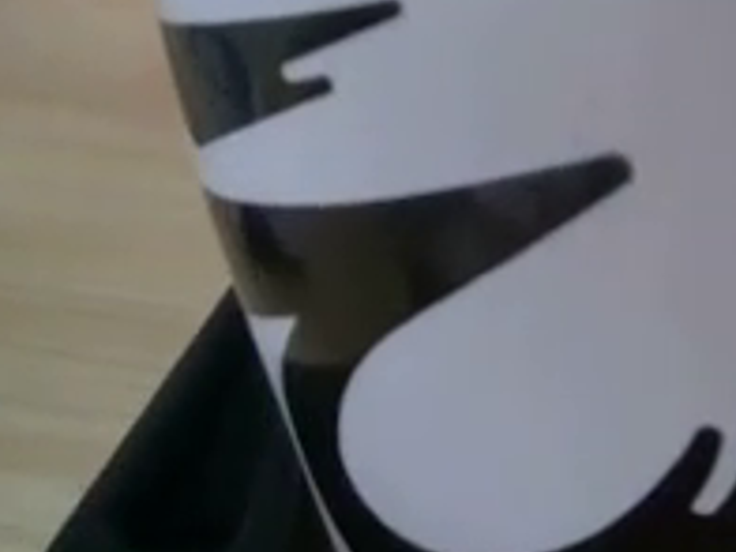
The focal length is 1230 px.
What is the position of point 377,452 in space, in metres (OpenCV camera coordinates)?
(0.001, 0.010, 0.073)

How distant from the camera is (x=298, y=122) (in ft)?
0.21

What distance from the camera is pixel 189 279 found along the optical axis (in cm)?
30.0

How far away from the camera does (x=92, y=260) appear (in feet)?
1.03

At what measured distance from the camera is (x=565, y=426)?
6.5cm

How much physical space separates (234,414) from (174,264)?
0.699ft

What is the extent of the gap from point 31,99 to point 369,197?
350 millimetres

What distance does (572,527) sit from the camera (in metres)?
0.07

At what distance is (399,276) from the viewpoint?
6.5cm

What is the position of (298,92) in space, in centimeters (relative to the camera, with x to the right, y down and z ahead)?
(-0.3, -0.9, 6.3)

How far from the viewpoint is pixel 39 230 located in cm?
33.0

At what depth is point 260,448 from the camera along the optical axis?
0.09 metres

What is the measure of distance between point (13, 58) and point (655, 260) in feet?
1.30

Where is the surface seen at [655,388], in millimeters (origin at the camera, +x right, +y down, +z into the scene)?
(15, 6, 62)

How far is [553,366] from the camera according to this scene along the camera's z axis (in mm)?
63

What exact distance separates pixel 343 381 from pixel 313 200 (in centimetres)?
1.2
